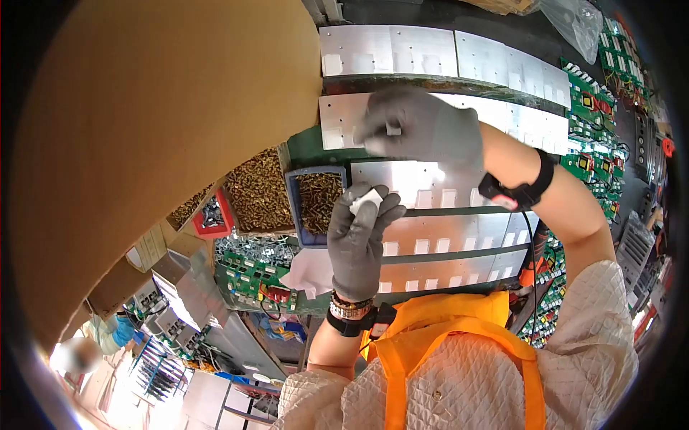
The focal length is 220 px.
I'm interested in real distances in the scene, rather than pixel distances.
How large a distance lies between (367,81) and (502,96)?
255 mm

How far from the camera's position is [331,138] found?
323mm

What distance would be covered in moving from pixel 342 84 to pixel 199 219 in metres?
0.383

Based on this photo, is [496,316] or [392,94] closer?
[392,94]

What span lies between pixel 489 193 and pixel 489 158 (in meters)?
0.083

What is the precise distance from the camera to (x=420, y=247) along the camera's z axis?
40.3 centimetres

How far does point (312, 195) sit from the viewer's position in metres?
0.385

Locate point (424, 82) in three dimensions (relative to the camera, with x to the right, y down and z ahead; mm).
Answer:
(131, -205, 305)

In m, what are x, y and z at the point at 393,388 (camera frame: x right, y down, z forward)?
(0.052, 0.196, 0.173)

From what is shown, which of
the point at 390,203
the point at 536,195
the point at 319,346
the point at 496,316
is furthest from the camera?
the point at 496,316

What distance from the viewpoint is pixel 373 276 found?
0.936 ft

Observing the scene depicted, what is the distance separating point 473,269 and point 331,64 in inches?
19.35

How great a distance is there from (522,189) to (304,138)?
0.329 m

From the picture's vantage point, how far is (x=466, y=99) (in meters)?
0.284

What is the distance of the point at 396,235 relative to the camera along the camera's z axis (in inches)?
19.71

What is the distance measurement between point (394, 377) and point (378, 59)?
419mm

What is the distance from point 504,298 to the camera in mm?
425

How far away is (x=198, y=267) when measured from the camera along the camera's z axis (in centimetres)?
46.2

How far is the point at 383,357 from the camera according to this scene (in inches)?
8.96

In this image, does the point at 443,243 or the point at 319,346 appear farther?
the point at 443,243

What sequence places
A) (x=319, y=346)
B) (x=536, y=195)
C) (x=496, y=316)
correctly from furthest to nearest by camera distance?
(x=496, y=316) > (x=319, y=346) > (x=536, y=195)

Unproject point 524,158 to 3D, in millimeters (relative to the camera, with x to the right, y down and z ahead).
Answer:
(180, -49, 162)

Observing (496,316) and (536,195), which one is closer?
(536,195)
